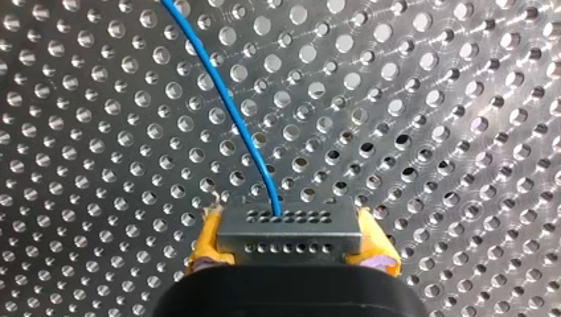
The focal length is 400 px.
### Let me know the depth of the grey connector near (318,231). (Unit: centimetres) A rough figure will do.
Its depth is about 11 centimetres.

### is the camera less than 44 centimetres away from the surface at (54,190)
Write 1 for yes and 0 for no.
1

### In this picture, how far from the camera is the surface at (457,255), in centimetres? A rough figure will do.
Maybe 25 centimetres.

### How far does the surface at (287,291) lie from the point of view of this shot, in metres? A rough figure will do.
0.08 metres or so.

